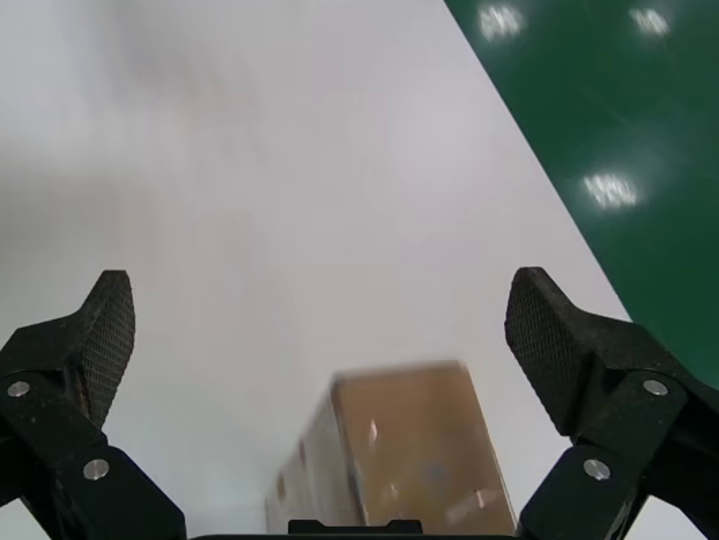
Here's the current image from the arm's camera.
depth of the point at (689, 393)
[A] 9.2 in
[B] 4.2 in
[B]
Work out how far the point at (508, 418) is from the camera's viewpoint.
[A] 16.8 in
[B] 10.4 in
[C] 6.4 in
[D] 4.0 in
[A]
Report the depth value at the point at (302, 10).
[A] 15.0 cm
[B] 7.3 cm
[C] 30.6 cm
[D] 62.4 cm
[D]
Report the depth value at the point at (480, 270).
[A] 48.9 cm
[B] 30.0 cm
[A]
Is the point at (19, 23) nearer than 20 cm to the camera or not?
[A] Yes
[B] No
[B]
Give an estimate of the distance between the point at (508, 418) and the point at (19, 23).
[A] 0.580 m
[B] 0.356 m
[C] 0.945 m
[A]
